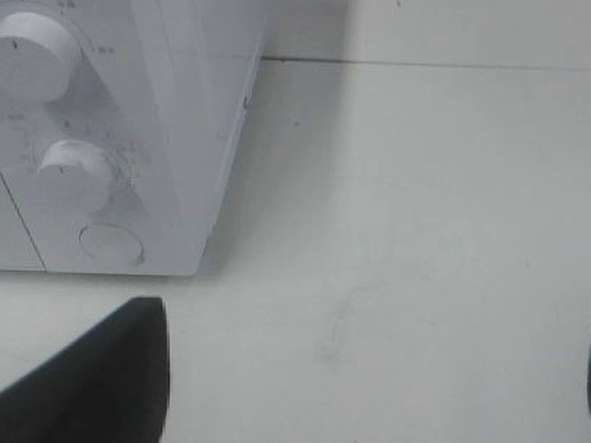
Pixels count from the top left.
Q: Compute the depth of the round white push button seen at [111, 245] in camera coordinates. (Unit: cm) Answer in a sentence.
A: Seen from the camera, the round white push button seen at [111, 245] lies at a depth of 41.9 cm.
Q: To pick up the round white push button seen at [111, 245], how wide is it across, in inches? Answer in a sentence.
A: The round white push button seen at [111, 245] is approximately 1.4 in in width.
